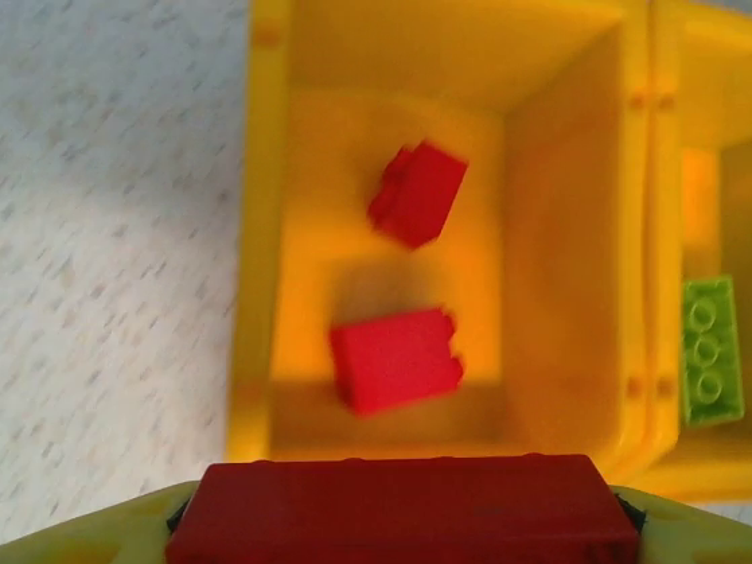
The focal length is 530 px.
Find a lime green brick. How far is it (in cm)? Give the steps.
Location: (710, 346)
Edge pixels: (712, 279), (712, 421)
Size in the image = 421 − 279 = 142 px
True size ≈ 6.3 cm
Depth = focal length × true size / size in the image = 530 × 6.3 / 142 = 23.5 cm
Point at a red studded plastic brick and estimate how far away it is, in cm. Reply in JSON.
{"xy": [401, 539], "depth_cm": 6.7}
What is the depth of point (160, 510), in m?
0.078
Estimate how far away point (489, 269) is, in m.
0.225
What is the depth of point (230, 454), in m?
0.127
